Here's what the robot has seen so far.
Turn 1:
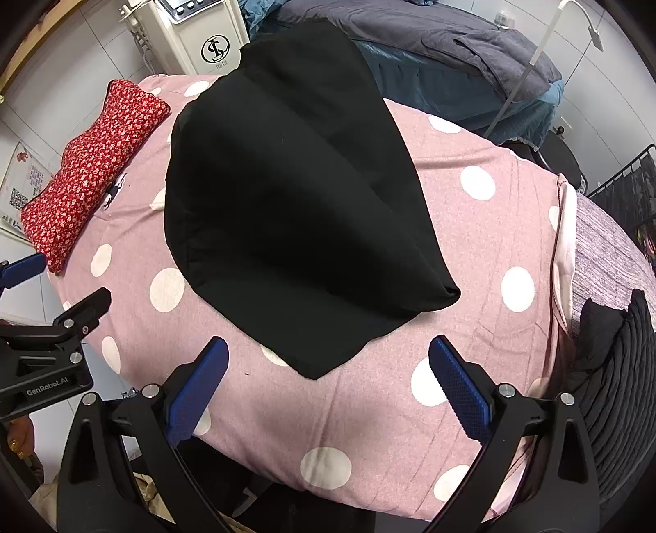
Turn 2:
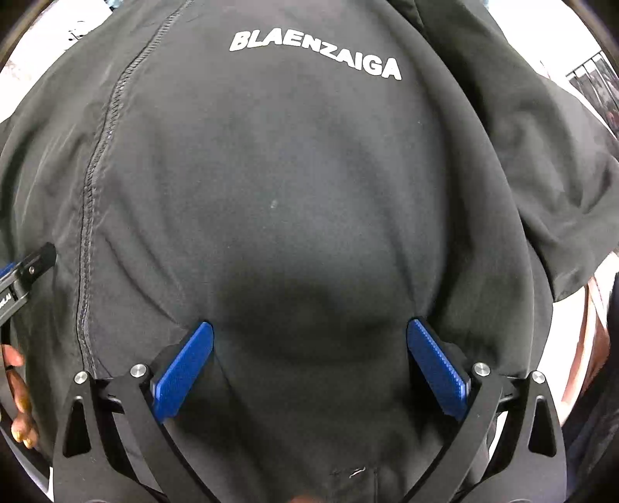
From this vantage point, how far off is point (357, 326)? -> Point (357, 326) sits about 103 millimeters away.
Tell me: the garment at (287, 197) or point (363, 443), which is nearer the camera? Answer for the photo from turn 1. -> It's the garment at (287, 197).
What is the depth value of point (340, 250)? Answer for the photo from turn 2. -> It's 101 millimeters away.
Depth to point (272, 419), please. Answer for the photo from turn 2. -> Roughly 96 millimeters from the viewpoint.
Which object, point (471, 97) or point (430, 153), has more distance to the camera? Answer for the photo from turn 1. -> point (471, 97)
